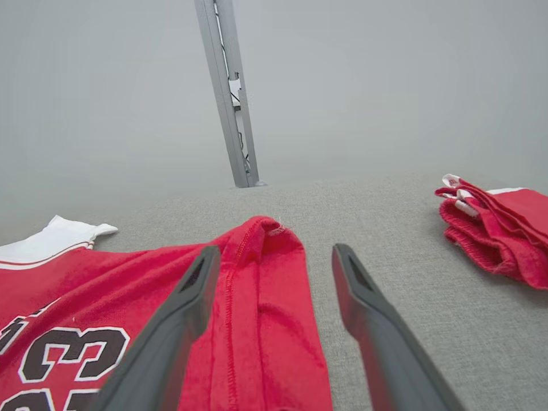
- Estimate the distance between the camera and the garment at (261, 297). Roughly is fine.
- Measured from the camera, the garment at (261, 297) is 22 centimeters away.
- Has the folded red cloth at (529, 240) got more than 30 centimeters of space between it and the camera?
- Nope.
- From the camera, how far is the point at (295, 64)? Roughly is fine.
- The depth at the point at (295, 64) is 64 centimeters.
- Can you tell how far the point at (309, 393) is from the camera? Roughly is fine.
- From the viewpoint of this photo, the point at (309, 393) is 16 centimeters away.
